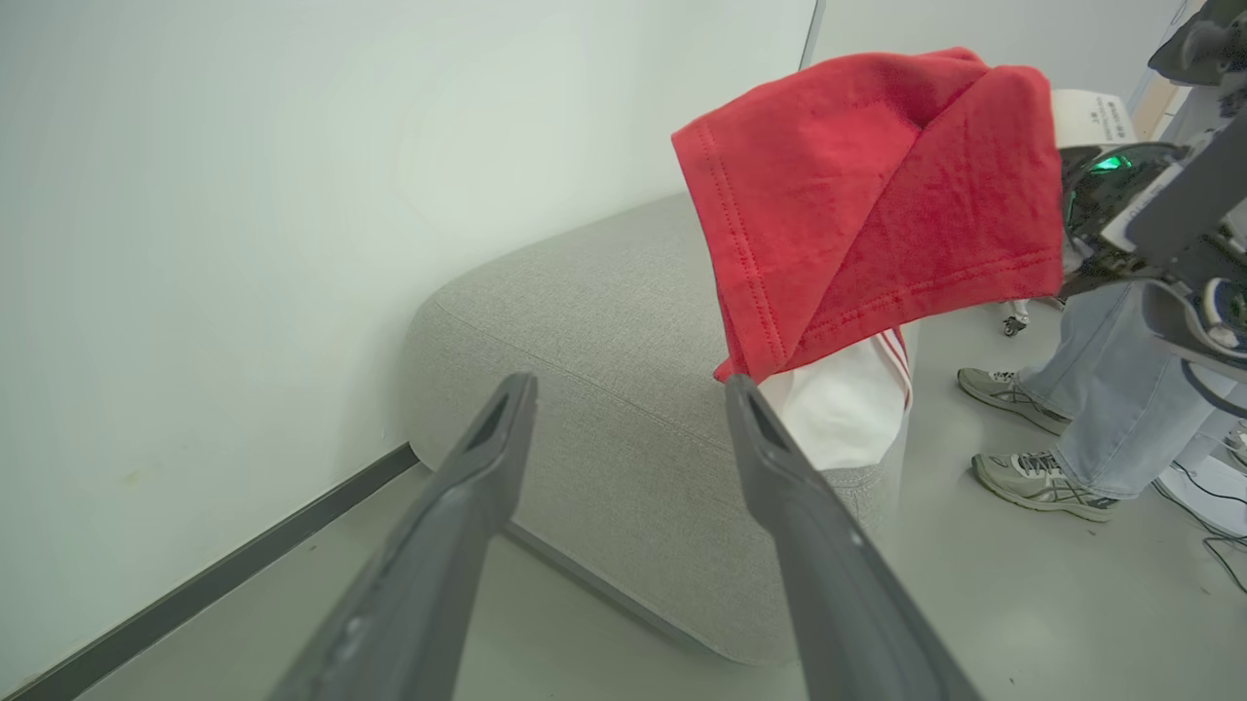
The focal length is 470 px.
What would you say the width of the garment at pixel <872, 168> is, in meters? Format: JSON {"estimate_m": 0.147}
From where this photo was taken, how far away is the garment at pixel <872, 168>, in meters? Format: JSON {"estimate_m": 0.210}
